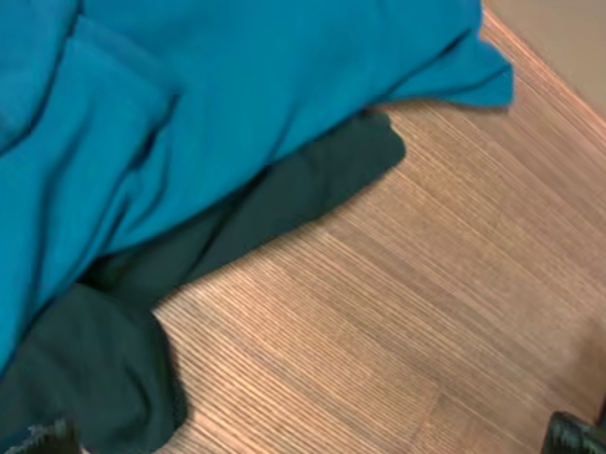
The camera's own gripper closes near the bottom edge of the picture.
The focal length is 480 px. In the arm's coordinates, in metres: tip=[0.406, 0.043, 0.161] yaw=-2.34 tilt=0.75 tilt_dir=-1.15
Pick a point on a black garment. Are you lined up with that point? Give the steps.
Black garment: at (89, 373)
Where the gripper would land if lowered vertically: (204, 397)
Error right in the picture ≈ -0.054 m
Error up in the picture ≈ 0.011 m
Picture right, in the arm's axes = (cos(yaw), sin(yaw)) = (cos(-2.34), sin(-2.34)) = (-0.696, -0.718)
Picture up, in the arm's axes = (-sin(yaw), cos(yaw)) = (0.718, -0.696)
Move = error right × picture right + error up × picture up = -0.054 × (-0.696, -0.718) + 0.011 × (0.718, -0.696) = (0.045, 0.031) m
Goal = tip + move = (0.406, 0.043) + (0.045, 0.031) = (0.451, 0.074) m
Distance to move = √(0.045² + 0.031²) = 0.055 m
Lined up (within 0.02 m)? 0.055 ≥ 0.02, so no
